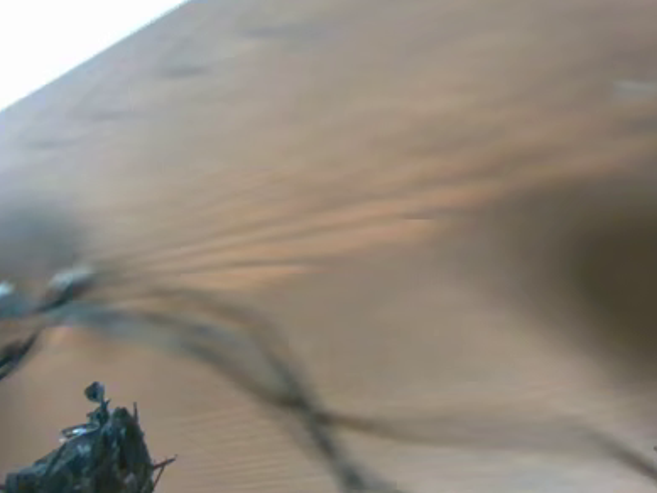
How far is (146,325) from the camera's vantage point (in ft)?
1.34

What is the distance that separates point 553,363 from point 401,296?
0.09 meters

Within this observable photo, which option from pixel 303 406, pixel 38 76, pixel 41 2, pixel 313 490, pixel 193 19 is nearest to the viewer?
pixel 313 490

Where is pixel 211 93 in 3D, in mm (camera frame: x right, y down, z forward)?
(-96, -129, 478)

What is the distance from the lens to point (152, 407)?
1.232 feet

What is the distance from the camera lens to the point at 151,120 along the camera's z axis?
512mm

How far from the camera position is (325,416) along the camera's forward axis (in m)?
0.30

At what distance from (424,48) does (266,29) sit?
0.17m

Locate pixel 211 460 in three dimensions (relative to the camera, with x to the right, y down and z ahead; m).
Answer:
(-0.068, 0.127, 0.334)

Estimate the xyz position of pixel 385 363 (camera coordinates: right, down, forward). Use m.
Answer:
(0.032, 0.063, 0.294)

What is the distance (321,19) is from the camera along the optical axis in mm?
438

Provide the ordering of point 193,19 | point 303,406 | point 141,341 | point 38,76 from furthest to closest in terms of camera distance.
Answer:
point 38,76 → point 193,19 → point 141,341 → point 303,406

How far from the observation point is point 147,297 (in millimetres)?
420

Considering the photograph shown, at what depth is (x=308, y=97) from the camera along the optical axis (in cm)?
41.1

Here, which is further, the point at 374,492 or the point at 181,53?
the point at 181,53

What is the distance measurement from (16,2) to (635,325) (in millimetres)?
636

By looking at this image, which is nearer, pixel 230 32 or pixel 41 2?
pixel 230 32

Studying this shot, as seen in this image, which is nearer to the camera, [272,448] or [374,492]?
[374,492]

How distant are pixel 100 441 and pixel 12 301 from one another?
492 millimetres

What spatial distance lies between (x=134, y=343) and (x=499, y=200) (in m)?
0.28

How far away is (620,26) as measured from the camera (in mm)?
293

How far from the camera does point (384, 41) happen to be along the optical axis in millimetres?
390

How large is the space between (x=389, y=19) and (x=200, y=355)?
0.27 meters
